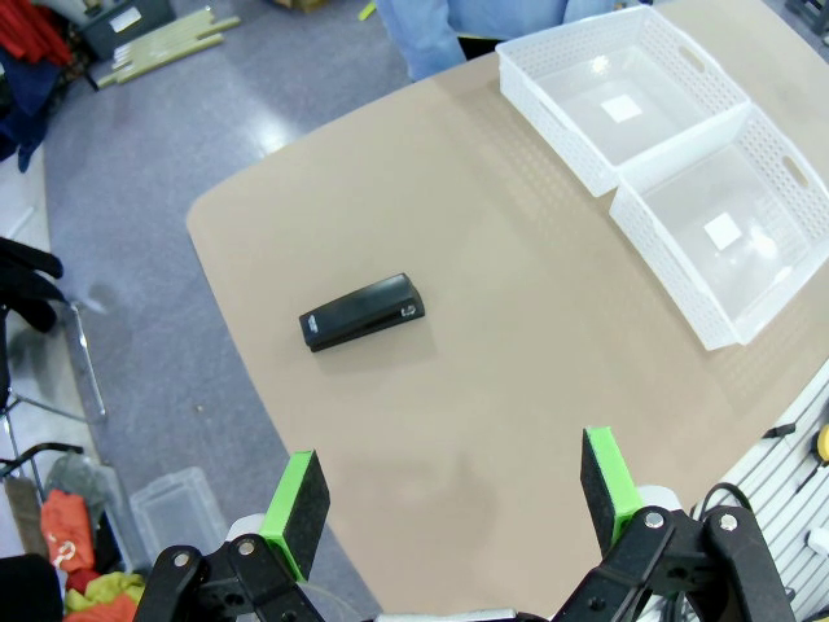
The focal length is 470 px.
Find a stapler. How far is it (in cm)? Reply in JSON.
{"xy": [364, 312], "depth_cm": 43.0}
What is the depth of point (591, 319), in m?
0.46
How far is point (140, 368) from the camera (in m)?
1.42
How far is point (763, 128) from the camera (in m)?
0.47
